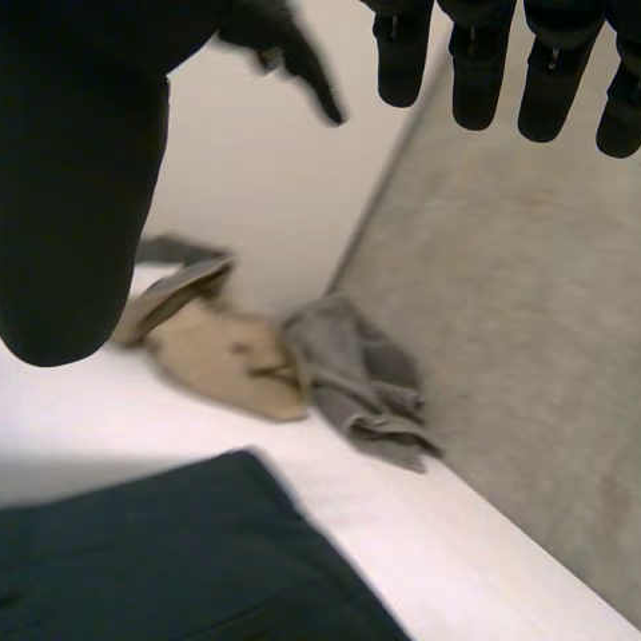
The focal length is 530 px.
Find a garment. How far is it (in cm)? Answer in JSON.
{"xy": [365, 379], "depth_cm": 80.0}
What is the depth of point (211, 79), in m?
0.731
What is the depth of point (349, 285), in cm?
98.4
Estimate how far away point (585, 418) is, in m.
0.656
